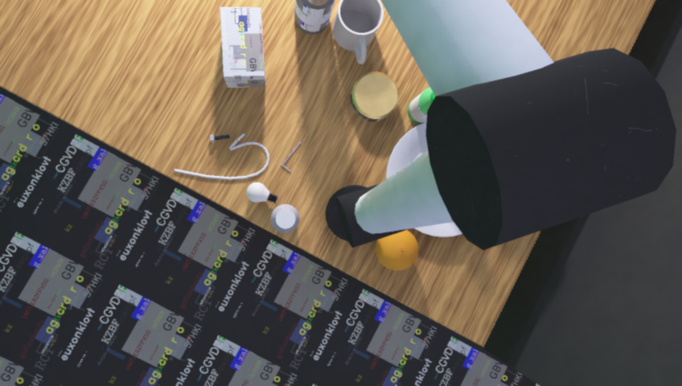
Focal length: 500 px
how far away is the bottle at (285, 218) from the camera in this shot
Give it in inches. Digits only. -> 29.8
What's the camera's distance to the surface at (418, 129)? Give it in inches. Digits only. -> 35.4
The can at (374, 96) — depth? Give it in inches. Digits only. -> 34.5
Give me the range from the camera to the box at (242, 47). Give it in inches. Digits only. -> 32.0
